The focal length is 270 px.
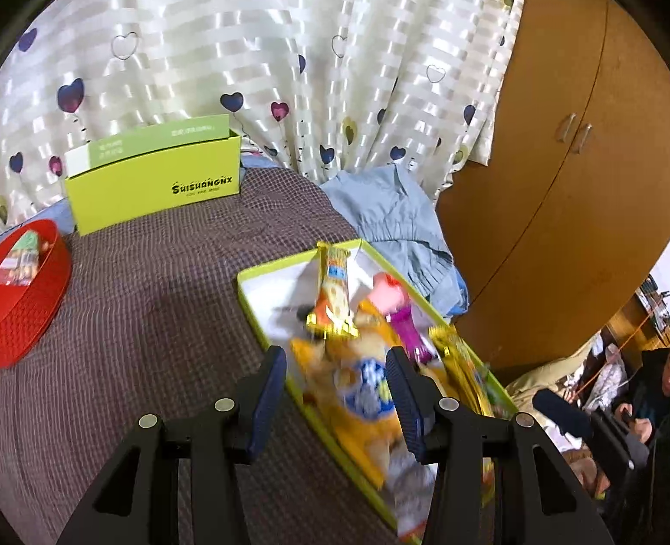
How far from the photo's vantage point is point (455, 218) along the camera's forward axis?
2.812 ft

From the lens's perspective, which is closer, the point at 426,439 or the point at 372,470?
the point at 426,439

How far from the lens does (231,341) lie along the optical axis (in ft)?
0.71

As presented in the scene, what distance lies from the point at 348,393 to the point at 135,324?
20.8 cm

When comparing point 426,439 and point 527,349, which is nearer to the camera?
point 426,439

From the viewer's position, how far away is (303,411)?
0.579ft

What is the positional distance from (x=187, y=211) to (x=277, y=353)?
0.32 metres

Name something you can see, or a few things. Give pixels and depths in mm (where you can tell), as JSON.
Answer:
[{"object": "snack packets", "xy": [362, 385], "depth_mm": 138}, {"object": "green tray", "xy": [266, 315]}]

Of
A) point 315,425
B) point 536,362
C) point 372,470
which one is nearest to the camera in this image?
point 372,470

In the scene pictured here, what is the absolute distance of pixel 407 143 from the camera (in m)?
0.66

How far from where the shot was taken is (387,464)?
121 millimetres

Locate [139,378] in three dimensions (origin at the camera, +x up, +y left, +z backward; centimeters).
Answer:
(-8.7, 16.5, -16.7)

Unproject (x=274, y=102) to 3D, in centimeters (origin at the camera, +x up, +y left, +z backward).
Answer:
(35.7, 12.5, -46.5)

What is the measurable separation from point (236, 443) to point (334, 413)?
0.08 m

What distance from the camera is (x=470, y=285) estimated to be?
882 mm

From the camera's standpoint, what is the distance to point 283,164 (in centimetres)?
58.9

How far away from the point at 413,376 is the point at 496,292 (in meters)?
0.88

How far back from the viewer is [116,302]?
0.678 ft
